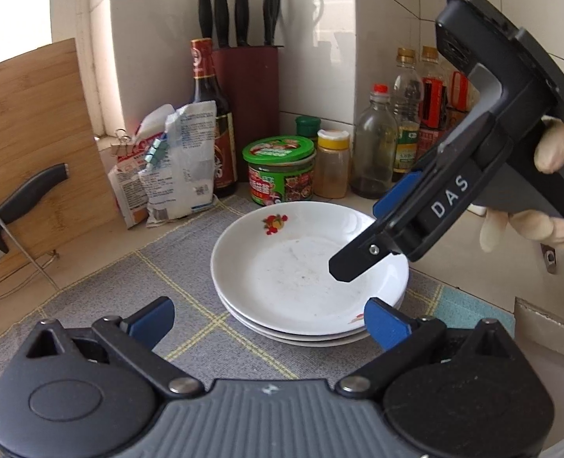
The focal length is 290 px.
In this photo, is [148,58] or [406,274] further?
[148,58]

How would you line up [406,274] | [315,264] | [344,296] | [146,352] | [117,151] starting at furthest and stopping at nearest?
[117,151] > [315,264] > [344,296] > [406,274] > [146,352]

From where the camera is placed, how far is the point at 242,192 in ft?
1.507

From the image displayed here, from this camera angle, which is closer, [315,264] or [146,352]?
[146,352]

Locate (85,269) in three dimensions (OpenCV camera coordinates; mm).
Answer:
(-243, 51, 302)

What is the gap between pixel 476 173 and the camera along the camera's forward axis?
10.1cm

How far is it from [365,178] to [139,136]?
0.338m

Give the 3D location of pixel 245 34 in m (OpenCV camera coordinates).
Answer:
(-0.059, -0.334, 0.419)

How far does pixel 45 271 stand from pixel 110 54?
32.5cm

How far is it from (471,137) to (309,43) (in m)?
0.393

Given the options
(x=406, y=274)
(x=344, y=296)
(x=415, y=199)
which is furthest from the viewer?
(x=344, y=296)

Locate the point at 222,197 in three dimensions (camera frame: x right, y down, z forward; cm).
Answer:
(-9.1, -4.9, 44.4)

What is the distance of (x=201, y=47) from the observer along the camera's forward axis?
329 millimetres

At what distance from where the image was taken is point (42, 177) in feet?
0.739

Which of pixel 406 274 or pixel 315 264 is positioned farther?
pixel 315 264

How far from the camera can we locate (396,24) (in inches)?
17.38

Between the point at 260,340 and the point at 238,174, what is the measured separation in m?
0.305

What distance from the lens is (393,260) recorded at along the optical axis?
0.844 ft

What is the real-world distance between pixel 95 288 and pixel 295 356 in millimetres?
232

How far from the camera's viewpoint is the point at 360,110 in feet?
1.376

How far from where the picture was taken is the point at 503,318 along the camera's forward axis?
0.761 ft

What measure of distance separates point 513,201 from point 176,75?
0.480m

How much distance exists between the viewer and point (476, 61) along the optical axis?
108mm
